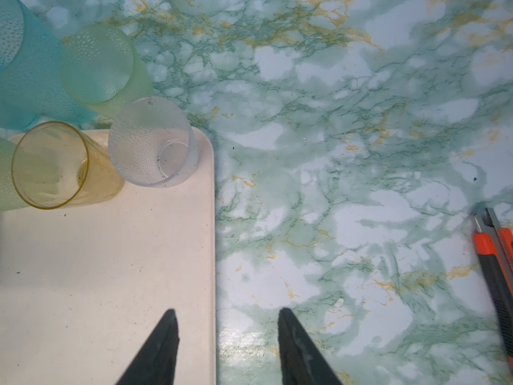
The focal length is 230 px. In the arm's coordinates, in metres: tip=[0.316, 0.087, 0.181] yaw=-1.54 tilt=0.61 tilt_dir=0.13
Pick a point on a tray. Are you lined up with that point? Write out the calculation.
Tray: at (90, 269)
Where the gripper would land if lowered straight down: (233, 258)
Offset right in the picture: about -0.168 m
Offset up in the picture: about -0.014 m
Picture right, in the arm's axes = (cos(yaw), sin(yaw)) = (cos(-1.54), sin(-1.54)) = (0.031, -1.000)
Picture up, in the arm's axes = (-sin(yaw), cos(yaw)) = (1.000, 0.031)
Move = offset right * picture right + offset up * picture up = -0.168 * (0.031, -1.000) + (-0.014) * (1.000, 0.031) = (-0.019, 0.168) m
Goal = tip + move = (0.316, 0.087) + (-0.019, 0.168) = (0.297, 0.255) m
Distance to move = sqrt((-0.019)^2 + 0.168^2) = 0.169 m
Lined up (within 0.02 m)? 0.169 >= 0.02, so no
